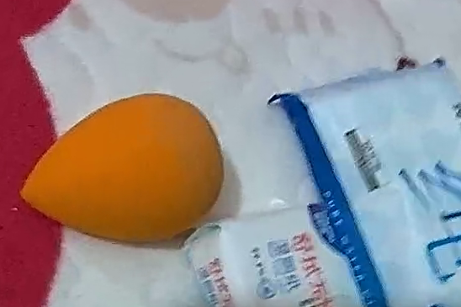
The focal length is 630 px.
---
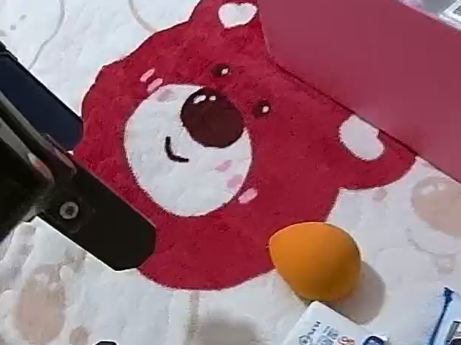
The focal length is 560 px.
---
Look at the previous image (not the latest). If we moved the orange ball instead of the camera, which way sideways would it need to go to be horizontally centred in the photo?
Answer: right
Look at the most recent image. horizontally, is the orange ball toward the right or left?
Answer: right
